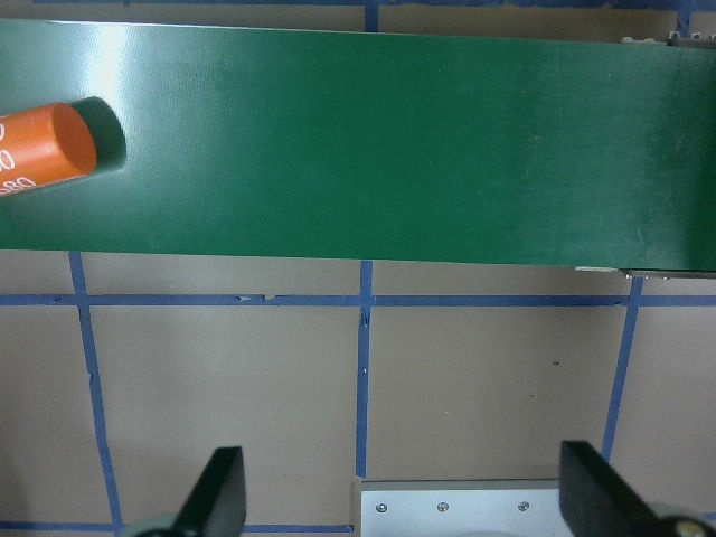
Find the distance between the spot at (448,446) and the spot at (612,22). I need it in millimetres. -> Just about 388 millimetres.
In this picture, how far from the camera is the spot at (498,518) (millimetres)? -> I'd estimate 514 millimetres.
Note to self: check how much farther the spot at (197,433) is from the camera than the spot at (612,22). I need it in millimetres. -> Just about 101 millimetres.
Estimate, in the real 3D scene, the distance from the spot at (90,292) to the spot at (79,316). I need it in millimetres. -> Best guess: 25 millimetres.
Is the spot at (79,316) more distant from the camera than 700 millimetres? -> Nope
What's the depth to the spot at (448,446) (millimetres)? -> Its depth is about 501 millimetres.
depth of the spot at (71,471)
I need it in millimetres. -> It's 502 millimetres away.
